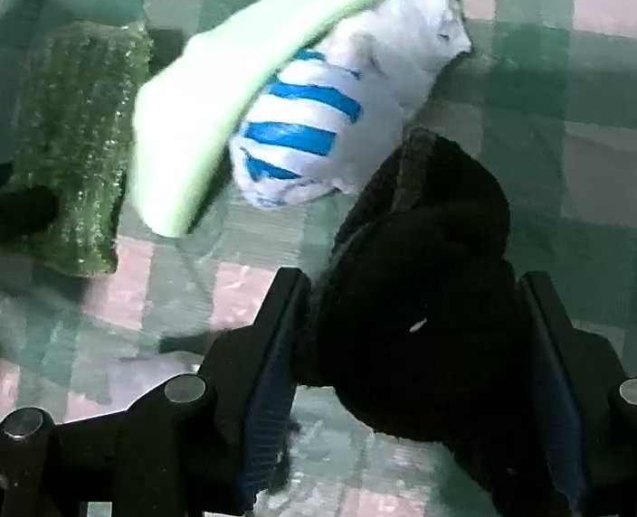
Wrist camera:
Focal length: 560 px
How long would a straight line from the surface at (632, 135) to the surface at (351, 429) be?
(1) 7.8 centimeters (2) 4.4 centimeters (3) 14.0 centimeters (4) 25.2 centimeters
(3) 14.0 centimeters
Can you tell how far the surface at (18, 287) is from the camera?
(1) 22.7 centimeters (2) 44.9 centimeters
(1) 22.7 centimeters
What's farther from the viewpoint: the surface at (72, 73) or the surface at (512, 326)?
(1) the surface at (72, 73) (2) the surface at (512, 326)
(1) the surface at (72, 73)
